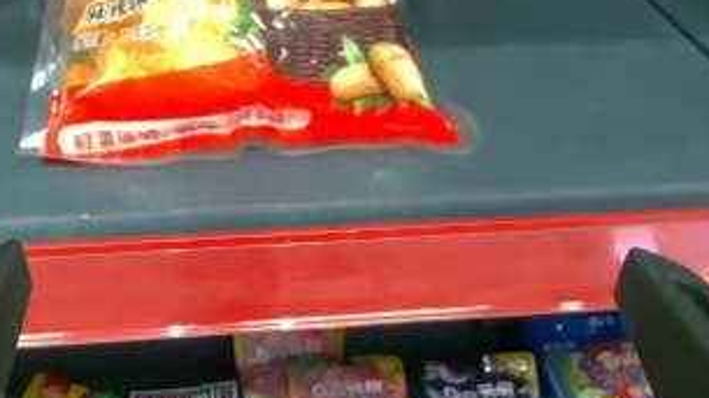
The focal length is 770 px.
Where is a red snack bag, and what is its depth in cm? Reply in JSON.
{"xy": [235, 17], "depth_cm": 31.1}
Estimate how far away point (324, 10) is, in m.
0.313
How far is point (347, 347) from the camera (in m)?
0.778
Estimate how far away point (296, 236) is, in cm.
29.8
